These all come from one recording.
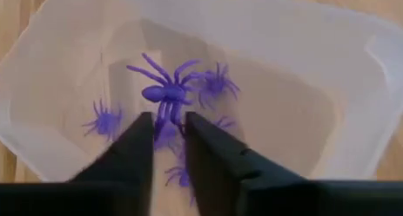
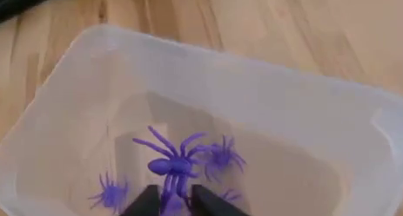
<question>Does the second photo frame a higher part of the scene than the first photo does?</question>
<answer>yes</answer>
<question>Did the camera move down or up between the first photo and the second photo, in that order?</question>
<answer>up</answer>
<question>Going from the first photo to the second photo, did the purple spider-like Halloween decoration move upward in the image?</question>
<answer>no</answer>
